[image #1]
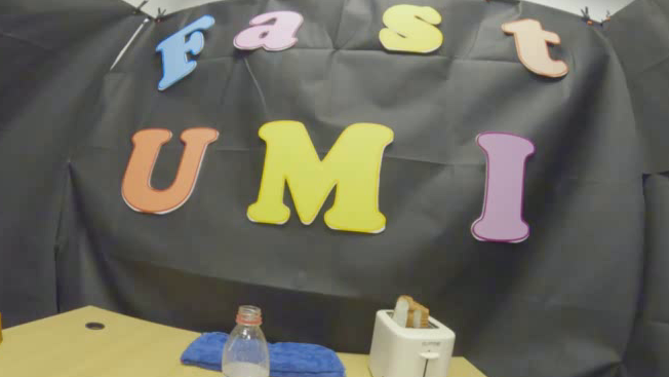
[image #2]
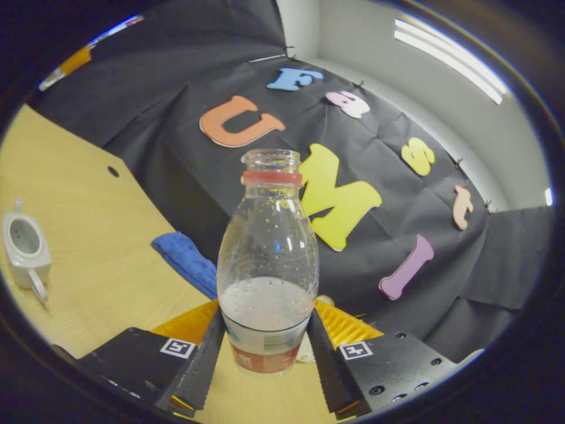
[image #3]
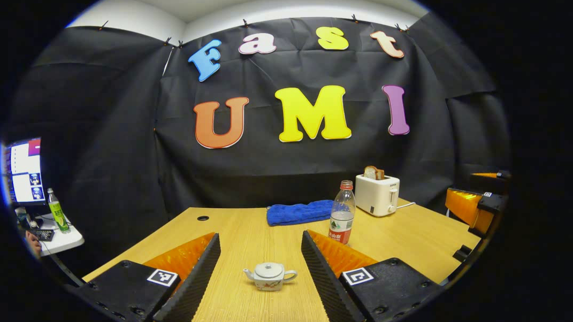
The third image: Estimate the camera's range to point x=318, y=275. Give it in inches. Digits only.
3.6
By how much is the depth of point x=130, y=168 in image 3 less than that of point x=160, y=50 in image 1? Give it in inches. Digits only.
20.9
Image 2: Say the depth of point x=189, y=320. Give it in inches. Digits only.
3.6
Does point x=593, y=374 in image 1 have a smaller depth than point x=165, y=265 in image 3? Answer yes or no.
No.
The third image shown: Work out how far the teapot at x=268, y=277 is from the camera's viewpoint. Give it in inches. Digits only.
9.0
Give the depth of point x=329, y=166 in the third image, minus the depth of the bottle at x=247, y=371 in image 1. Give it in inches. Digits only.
17.4
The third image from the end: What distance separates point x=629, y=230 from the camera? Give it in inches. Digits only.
21.8
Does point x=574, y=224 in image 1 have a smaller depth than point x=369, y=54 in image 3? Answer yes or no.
Yes.
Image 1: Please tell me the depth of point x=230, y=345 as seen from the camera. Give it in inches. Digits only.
13.3
